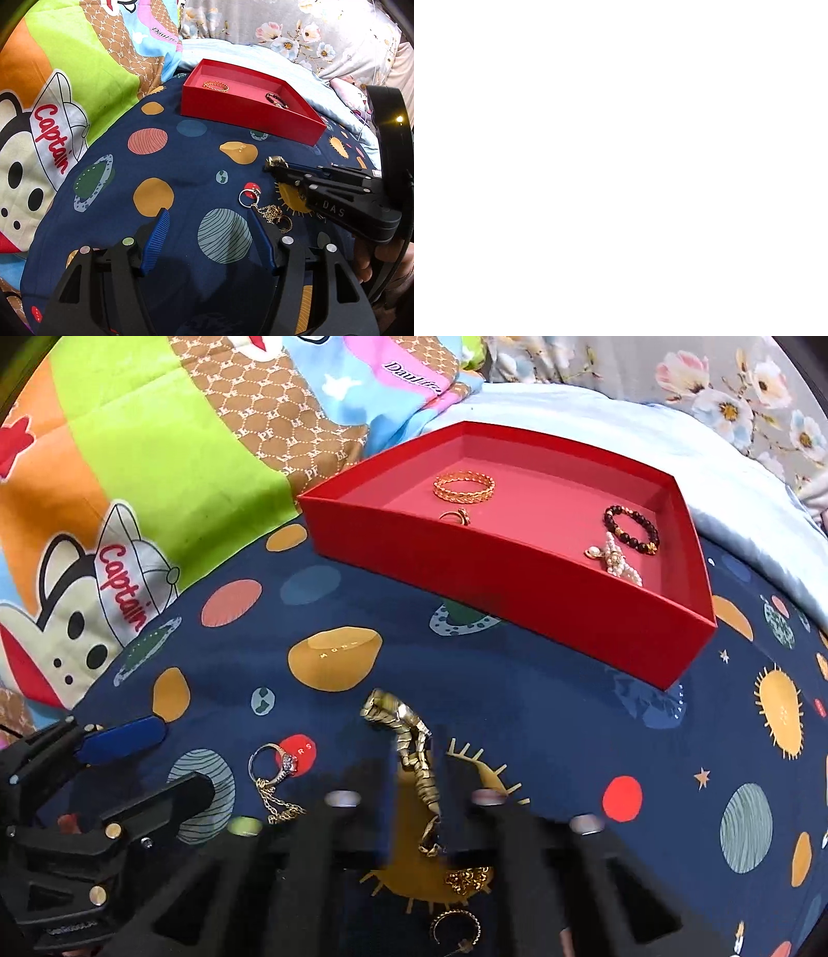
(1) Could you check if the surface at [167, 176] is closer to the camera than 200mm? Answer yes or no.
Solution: Yes
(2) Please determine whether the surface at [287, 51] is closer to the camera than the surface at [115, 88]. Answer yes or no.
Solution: No
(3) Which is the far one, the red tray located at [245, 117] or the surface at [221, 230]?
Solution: The red tray located at [245, 117]
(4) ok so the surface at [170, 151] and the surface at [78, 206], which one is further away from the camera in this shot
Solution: The surface at [170, 151]
